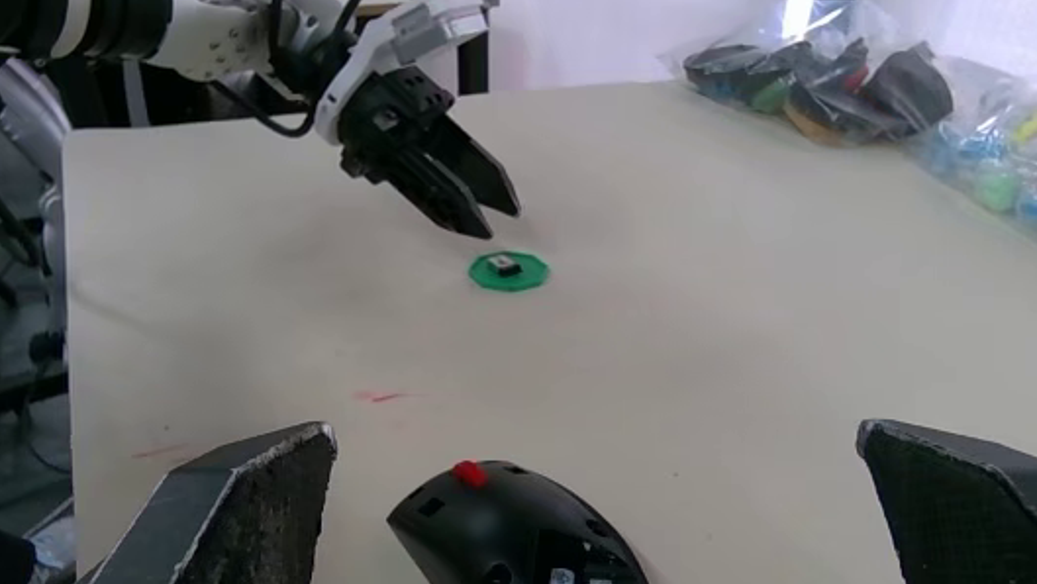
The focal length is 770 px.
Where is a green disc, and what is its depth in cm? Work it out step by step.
Position in the image: (530, 275)
Opposite edges: (469, 271), (547, 271)
Span in the image = 547 − 469 = 78 px
True span ≈ 4.7 cm
Depth = focal length × true span ÷ span in the image = 770 × 4.7 ÷ 78 = 46.4 cm
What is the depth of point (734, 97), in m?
0.80
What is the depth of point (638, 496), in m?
0.30
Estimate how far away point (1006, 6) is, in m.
0.76
